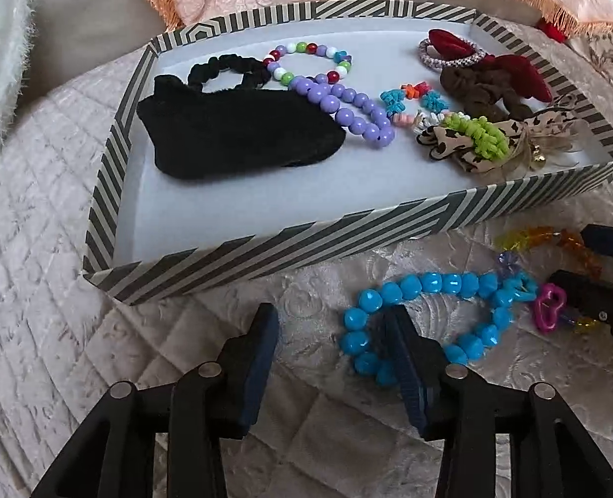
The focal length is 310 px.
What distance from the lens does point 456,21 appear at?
0.230m

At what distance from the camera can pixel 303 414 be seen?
0.104 m

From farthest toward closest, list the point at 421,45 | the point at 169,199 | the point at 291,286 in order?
the point at 421,45, the point at 169,199, the point at 291,286

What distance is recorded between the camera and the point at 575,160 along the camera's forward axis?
15.6 cm

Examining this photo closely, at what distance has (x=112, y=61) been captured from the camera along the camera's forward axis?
29.5 cm

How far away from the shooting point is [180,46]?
0.213 metres

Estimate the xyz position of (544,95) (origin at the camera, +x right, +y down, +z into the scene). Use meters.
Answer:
(0.174, -0.114, 0.156)

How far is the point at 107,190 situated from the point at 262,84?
0.125 metres

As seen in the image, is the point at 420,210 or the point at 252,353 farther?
the point at 420,210

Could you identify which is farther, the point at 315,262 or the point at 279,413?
the point at 315,262

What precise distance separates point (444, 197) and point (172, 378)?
130 millimetres

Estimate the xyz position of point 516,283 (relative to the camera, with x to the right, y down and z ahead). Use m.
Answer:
(0.094, 0.016, 0.116)

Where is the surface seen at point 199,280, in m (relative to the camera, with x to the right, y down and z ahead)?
(-0.043, 0.013, 0.120)

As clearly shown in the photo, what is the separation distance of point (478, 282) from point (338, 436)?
0.086 meters

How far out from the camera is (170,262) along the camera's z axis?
0.101m

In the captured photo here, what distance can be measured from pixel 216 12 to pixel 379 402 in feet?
1.354

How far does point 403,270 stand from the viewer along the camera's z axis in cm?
13.0

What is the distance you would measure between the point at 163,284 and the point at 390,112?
0.504ft

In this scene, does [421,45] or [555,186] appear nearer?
[555,186]

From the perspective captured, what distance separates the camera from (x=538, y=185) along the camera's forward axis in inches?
4.47

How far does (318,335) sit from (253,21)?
25.5cm

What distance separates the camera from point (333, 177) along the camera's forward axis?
15.3 centimetres

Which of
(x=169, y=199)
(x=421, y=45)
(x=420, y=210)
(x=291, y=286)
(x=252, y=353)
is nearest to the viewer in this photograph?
(x=252, y=353)
